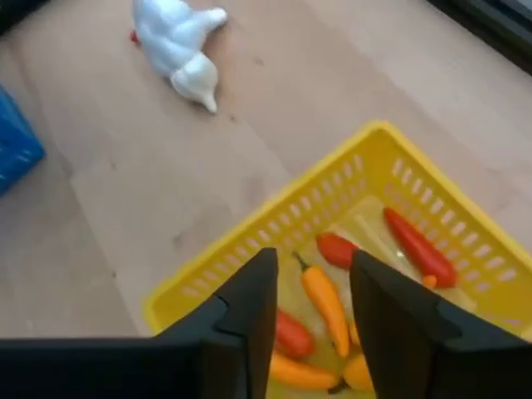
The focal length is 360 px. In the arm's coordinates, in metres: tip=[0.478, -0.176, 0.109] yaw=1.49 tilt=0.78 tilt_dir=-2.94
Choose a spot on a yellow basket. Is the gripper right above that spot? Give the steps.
Yellow basket: pixel (376, 173)
Going straight down, the gripper lands at: (351, 301)
Offset right in the picture ≈ 0.021 m
Offset up in the picture ≈ 0.065 m
Picture right, in the arm's axes = (cos(yaw), sin(yaw)) = (cos(1.49), sin(1.49)) = (0.081, 0.997)
Picture up, in the arm's axes = (-sin(yaw), cos(yaw)) = (-0.997, 0.081)
Move = offset right × picture right + offset up × picture up = 0.021 × (0.081, 0.997) + 0.065 × (-0.997, 0.081) = (-0.063, 0.026) m
Goal = tip + move = (0.478, -0.176) + (-0.063, 0.026) = (0.415, -0.150) m
Distance to move = √((-0.063)² + 0.026²) = 0.068 m
Lined up (within 0.02 m)? 0.068 ≥ 0.02, so no
